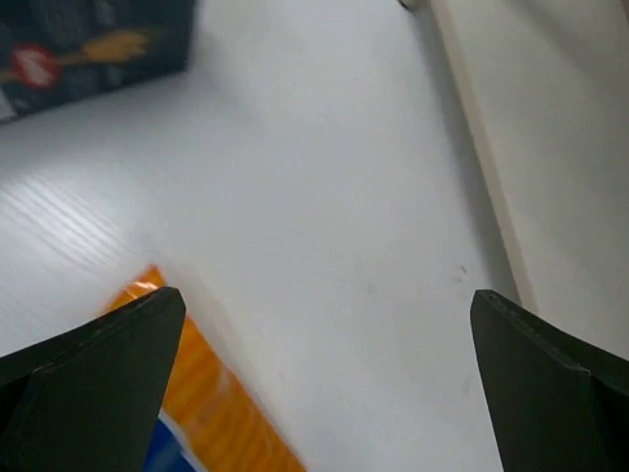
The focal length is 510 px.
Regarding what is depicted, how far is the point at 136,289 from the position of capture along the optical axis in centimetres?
31.0

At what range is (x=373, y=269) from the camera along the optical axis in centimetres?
40.7

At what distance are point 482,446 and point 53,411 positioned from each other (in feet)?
1.326

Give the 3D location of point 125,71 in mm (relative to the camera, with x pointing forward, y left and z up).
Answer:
(338, 123, 108)

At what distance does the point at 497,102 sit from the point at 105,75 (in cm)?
28.1

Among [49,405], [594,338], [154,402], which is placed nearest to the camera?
[49,405]

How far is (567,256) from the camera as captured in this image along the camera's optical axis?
38.6cm

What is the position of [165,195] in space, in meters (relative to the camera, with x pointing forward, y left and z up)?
(0.365, 0.104, 0.028)

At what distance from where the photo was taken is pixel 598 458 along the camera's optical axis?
0.073 metres

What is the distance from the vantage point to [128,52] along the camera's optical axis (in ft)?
1.032

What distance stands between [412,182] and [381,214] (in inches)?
1.64

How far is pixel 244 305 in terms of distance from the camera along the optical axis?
37.1 centimetres

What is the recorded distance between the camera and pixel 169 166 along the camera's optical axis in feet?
1.208

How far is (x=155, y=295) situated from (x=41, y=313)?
23.6 centimetres

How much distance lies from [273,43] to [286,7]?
0.116ft

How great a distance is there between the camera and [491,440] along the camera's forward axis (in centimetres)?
41.9

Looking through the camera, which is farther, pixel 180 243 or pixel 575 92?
pixel 575 92

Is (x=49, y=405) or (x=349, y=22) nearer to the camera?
(x=49, y=405)

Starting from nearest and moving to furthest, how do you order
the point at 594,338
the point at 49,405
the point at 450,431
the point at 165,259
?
the point at 49,405 < the point at 165,259 < the point at 594,338 < the point at 450,431

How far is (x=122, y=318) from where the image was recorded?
116 mm

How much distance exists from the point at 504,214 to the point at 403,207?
0.084m

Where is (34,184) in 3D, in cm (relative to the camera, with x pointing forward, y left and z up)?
(33.9, 18.2, 3.4)
